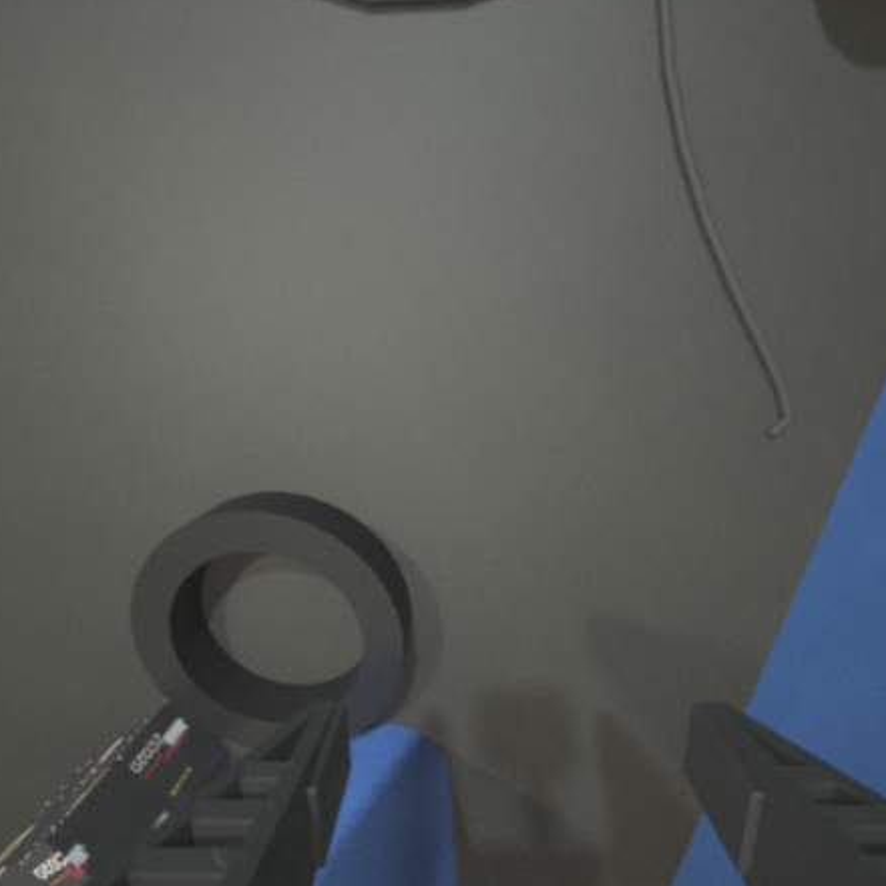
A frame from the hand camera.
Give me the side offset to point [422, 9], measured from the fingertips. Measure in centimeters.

left: 2.3 centimeters

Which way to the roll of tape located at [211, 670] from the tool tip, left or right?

left

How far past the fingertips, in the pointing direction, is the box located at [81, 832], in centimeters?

around 5.7 centimeters

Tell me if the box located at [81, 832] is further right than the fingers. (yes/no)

no

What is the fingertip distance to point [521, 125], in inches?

around 6.8 inches

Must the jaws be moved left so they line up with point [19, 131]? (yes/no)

yes

